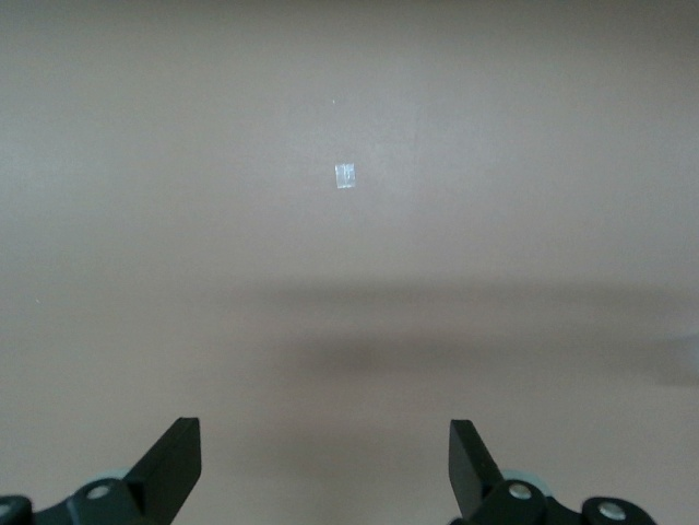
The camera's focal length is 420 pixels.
**depth of point (x=76, y=302)
Round it.**
24 inches

**depth of point (x=192, y=287)
Round it.**
23 inches

**depth of point (x=173, y=159)
Round it.**
22 inches

**depth of point (x=672, y=167)
Round it.**
21 inches

